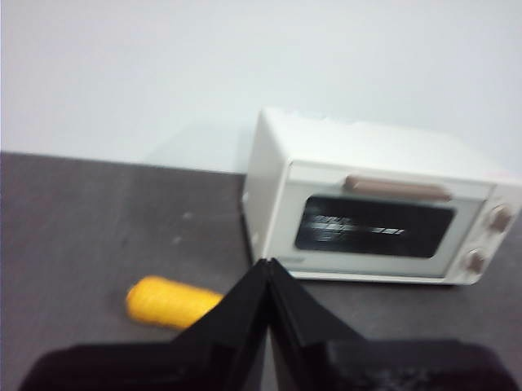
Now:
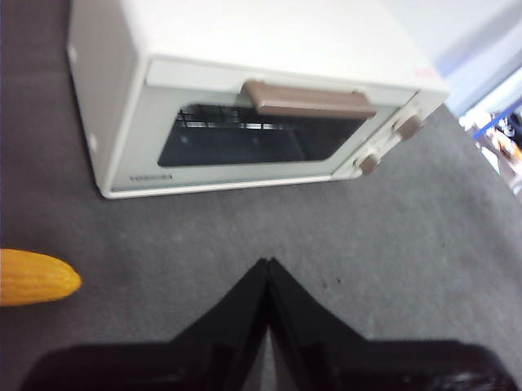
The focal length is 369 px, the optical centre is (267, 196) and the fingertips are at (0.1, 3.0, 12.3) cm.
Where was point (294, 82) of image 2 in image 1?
[382, 177]
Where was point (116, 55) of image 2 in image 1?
[272, 173]
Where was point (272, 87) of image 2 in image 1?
[365, 179]
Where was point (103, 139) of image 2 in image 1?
[261, 229]
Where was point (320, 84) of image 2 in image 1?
[404, 179]
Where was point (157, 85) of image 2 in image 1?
[294, 181]
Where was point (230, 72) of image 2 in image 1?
[338, 171]
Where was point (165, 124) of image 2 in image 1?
[298, 211]
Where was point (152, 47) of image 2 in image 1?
[291, 158]
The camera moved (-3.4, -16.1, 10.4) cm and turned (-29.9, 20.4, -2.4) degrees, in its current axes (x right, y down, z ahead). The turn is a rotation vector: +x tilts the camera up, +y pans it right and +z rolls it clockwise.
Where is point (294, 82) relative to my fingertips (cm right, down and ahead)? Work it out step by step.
Match in image 1: (382, 177)
Lens distortion: small
Corrected for the turn = (382, 177) rotated by (29.9, -20.4, 2.4) degrees = (257, -34)
Parallax in y = -34 − 82 = -116 px
Pixels from centre = -34 − 196 = -230 px
Depth = (focal length × move down − pixels from centre × move ahead) ÷ parallax = (369 × (-16.1) − (-230) × 10.4) ÷ (-116) = (-5940.9 − (-2392)) ÷ (-116) = -3548.9 ÷ (-116) = 30.6 cm
Right of the camera = (x − centre x) × depth ÷ focal length = (294 − 267) × 30.6 ÷ 369 = 2.2 cm
Down from the camera = (y − centre y) × depth ÷ focal length = (82 − 196) × 30.6 ÷ 369 = -9.5 cm
Offset = (right, down, depth) − fingertips = (2.2, -9.5, 30.6) − (0.1, 3.0, 12.3) = (2.1, -12.5, 18.3) cm
Would the fingertips close on that exact spot? no
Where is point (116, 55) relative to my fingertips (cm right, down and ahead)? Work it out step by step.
Match in image 1: (272, 173)
Lens distortion: small
Corrected for the turn = (272, 173) rotated by (29.9, -20.4, 2.4) degrees = (125, -63)
Parallax in y = -63 − 55 = -118 px
Pixels from centre = -63 − 196 = -259 px
Depth = (focal length × move down − pixels from centre × move ahead) ÷ parallax = (369 × (-16.1) − (-259) × 10.4) ÷ (-118) = (-5940.9 − (-2693.6)) ÷ (-118) = -3247.3 ÷ (-118) = 27.5 cm
Right of the camera ≈ -11.1 cm
Down from the camera ≈ -10.4 cm
Offset = (right, down, depth) − fingertips = (-11.1, -10.4, 27.5) − (0.1, 3.0, 12.3) = (-11.2, -13.4, 15.2) cm
Would the fingertips close on that exact spot? no
